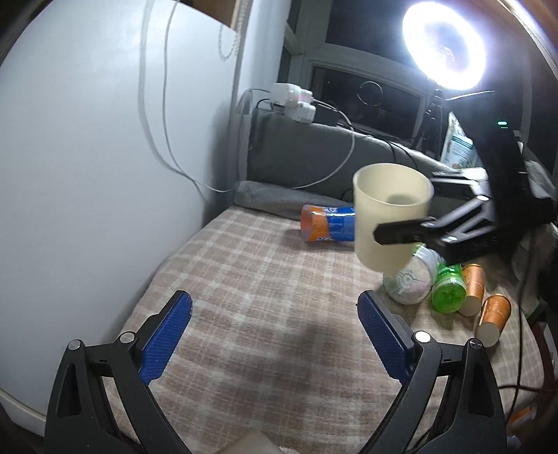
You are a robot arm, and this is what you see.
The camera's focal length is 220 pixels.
> The green cup @ 448,292 from the checked cloth @ 243,279, distance (centimeters)? Use a full sentence.
The distance from the green cup @ 448,292 to the checked cloth @ 243,279 is 32.2 centimetres.
> distance from camera to the white patterned cup @ 411,279 (centimeters)? Use a full sentence.
Looking through the camera, the white patterned cup @ 411,279 is about 25.6 centimetres away.
> I want the one farther from the camera, the checked cloth @ 243,279 or the blue-and-orange can @ 328,223. Use a full sentence.
Seen from the camera, of the checked cloth @ 243,279 and the blue-and-orange can @ 328,223 the further one is the blue-and-orange can.
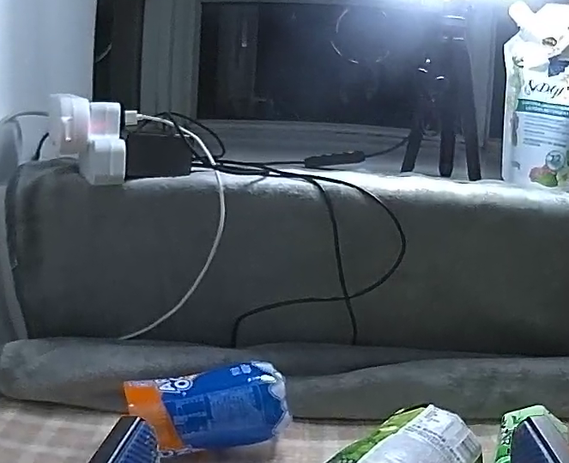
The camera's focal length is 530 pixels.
> Pixel 505,362 from the grey rolled blanket @ 389,380, distance (centimeters)? Use a full sentence.
The distance from pixel 505,362 to the grey rolled blanket @ 389,380 is 11.1 centimetres.
> distance from camera to the grey rolled blanket @ 389,380 (centimeters)? Use a full sentence.
Looking through the camera, the grey rolled blanket @ 389,380 is about 43.7 centimetres away.
> I want the one farther from the camera, the blue-orange bottle @ 213,410 or pixel 39,301. Use a full sentence.
Seen from the camera, of the blue-orange bottle @ 213,410 and pixel 39,301 the further one is pixel 39,301.
